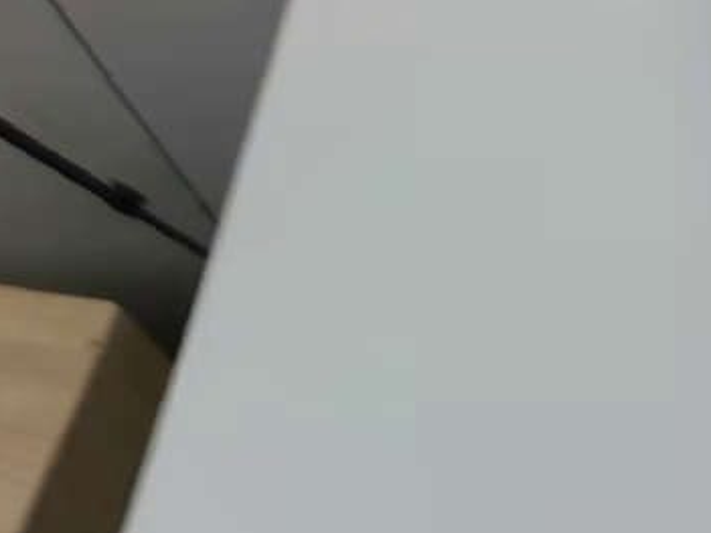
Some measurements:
pixel <562, 230> z distance from camera (cm) = 55.9
true distance pixel <179, 266> to pixel <193, 276> (cm) = 2.2
pixel <229, 246> camera depth (cm) = 60.3
depth to pixel <655, 495> (cm) = 48.5
closer one (pixel <13, 519>, pixel <179, 266>) = pixel <13, 519>
